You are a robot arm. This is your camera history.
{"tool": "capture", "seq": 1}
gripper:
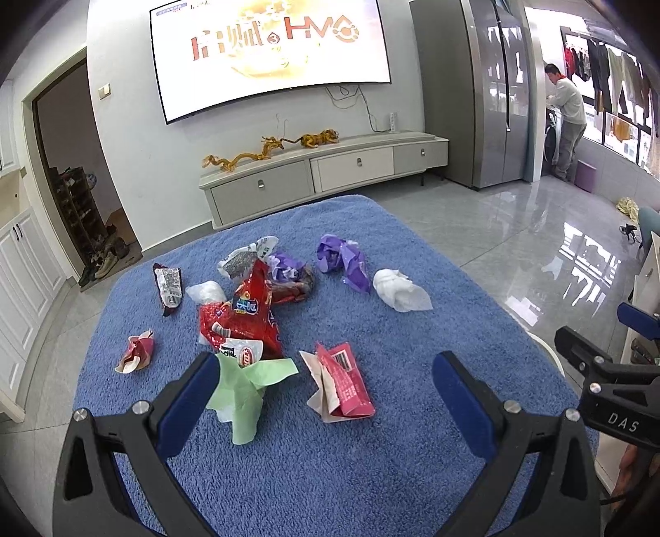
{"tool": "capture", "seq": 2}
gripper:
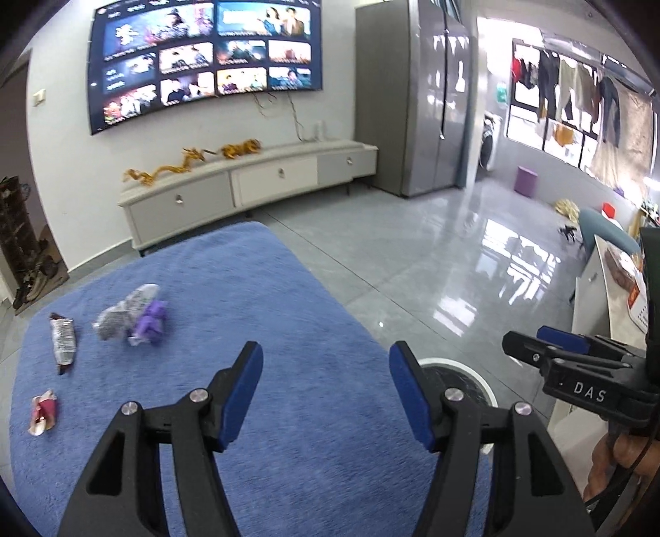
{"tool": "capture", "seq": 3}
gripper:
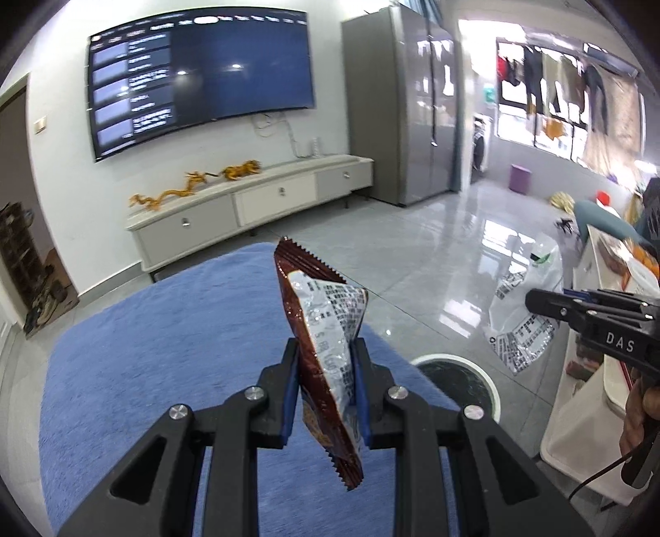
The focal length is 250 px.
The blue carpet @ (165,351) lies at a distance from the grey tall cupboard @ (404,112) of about 1953mm.
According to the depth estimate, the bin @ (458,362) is 491mm from the camera.
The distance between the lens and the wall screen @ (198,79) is 997mm.
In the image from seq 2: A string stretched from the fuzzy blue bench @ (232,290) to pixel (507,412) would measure 322mm.
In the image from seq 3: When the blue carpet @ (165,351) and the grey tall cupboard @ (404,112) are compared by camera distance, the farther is the grey tall cupboard.
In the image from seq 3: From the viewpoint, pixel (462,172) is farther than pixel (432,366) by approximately 1717mm.
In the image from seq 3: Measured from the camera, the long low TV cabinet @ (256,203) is 1470mm away.
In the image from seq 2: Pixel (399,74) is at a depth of 1331mm.
